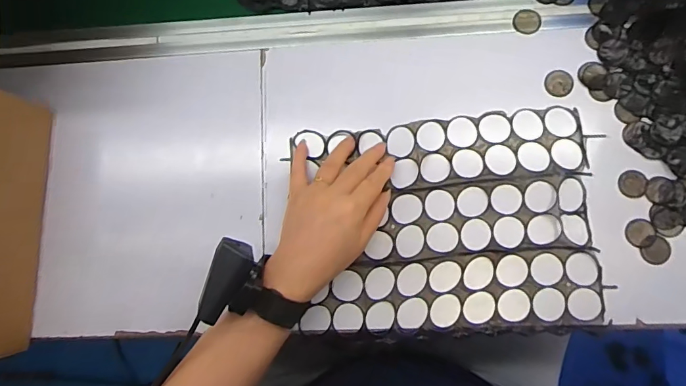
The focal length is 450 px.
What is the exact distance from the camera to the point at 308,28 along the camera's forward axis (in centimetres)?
48.1

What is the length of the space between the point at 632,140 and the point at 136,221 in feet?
1.675

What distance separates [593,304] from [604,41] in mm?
262

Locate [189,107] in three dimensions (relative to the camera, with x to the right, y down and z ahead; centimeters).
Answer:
(-16.5, -9.2, 48.3)

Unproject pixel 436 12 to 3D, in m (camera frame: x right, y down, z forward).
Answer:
(0.100, -0.192, 0.478)

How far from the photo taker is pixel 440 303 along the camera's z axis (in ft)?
1.432

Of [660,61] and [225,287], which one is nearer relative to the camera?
[225,287]

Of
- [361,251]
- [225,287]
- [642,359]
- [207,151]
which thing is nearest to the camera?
[225,287]

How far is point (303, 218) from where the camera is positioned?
16.27 inches

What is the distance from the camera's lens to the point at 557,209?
0.437 metres

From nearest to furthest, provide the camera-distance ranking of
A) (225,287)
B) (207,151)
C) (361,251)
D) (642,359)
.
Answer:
(225,287) < (361,251) < (207,151) < (642,359)

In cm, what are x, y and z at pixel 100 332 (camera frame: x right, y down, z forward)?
(-24.2, 13.9, 44.8)

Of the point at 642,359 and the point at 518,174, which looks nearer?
the point at 518,174

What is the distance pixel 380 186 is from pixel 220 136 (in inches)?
7.11

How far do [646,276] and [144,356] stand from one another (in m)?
0.535

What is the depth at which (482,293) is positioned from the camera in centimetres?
43.5

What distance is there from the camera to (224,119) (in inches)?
18.90

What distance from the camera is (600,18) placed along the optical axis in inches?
18.08

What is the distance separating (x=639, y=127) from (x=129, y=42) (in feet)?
1.758

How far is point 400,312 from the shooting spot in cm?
43.9

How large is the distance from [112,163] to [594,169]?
1.624 ft

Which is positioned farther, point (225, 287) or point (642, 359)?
point (642, 359)

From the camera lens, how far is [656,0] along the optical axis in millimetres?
455
